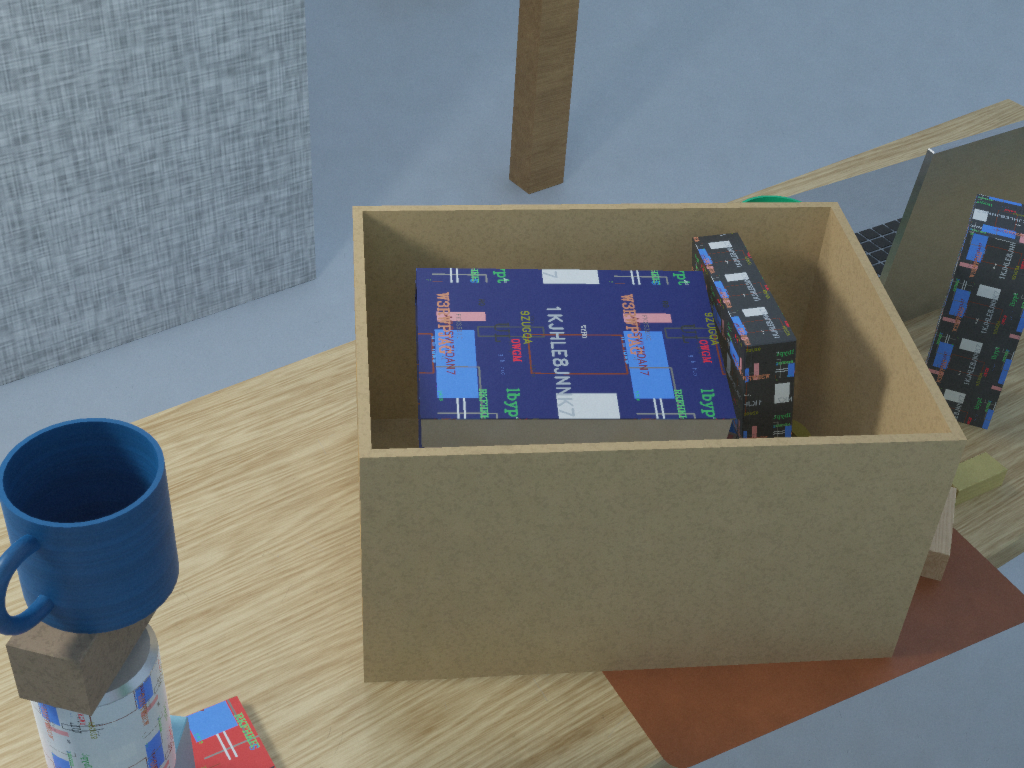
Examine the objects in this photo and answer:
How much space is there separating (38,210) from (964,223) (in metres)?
1.49

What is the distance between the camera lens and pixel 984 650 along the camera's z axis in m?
2.00

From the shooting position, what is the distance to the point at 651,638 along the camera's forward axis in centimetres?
100.3

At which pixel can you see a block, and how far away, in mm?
(977, 477), 1183 mm

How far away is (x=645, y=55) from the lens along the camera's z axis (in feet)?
11.44

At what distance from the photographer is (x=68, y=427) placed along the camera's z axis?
739 millimetres

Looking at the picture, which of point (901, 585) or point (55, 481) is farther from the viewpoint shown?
point (901, 585)

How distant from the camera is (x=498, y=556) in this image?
3.058ft

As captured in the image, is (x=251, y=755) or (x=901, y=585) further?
(x=901, y=585)

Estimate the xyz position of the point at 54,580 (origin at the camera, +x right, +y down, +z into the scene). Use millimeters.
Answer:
(-234, 101, 703)

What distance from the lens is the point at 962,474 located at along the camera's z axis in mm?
1185

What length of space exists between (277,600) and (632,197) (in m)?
2.01

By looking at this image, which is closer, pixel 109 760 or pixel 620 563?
pixel 109 760

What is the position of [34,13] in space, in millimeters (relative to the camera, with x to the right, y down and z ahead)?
(-702, -545, 2020)

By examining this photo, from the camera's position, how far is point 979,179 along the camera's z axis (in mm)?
1287

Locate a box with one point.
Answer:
(981, 312)

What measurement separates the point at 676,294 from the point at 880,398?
0.565 ft

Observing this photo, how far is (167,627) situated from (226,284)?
1.55 metres

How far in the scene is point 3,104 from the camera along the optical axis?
6.784 feet
